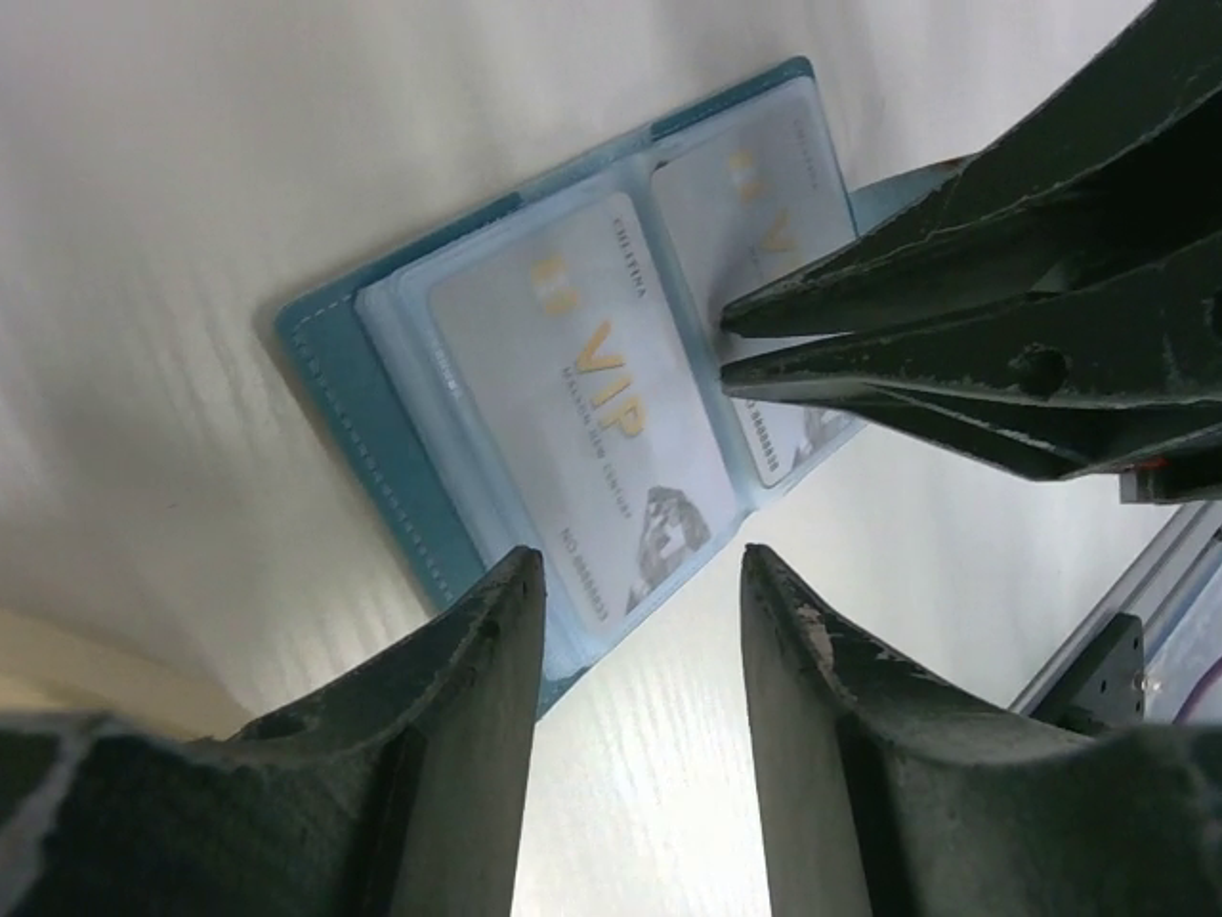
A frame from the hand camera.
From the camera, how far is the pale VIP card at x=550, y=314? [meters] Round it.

Approximately 0.17 meters

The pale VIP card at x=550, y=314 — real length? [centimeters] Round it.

Approximately 8 centimeters

